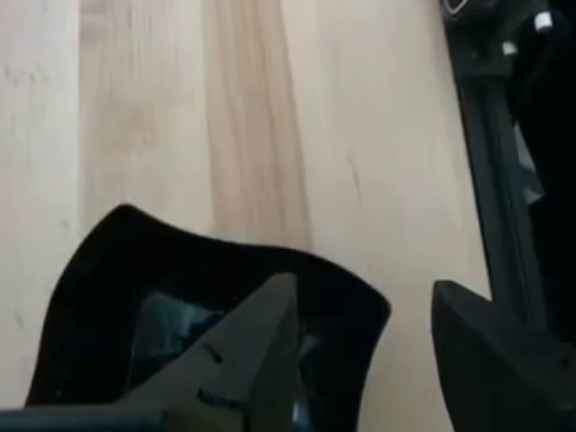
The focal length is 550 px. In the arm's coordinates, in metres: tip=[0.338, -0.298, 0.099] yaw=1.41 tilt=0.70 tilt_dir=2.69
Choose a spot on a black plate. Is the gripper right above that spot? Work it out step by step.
Black plate: at (116, 340)
Spot straight below the gripper: (286, 341)
Offset right in the image ≈ -0.061 m
Offset up in the image ≈ -0.001 m
Image right, in the arm's axes = (cos(yaw), sin(yaw)) = (cos(1.41), sin(1.41)) = (0.160, 0.987)
Image up, in the arm's axes = (-sin(yaw), cos(yaw)) = (-0.987, 0.160)
Move = offset right × image right + offset up × image up = -0.061 × (0.160, 0.987) + (-0.001) × (-0.987, 0.160) = (-0.009, -0.060) m
New position = tip + move = (0.338, -0.298) + (-0.009, -0.060) = (0.329, -0.358) m
Length of the move = √((-0.009)² + (-0.060)²) = 0.061 m
Lined up (within 0.02 m)? 0.061 ≥ 0.02, so no
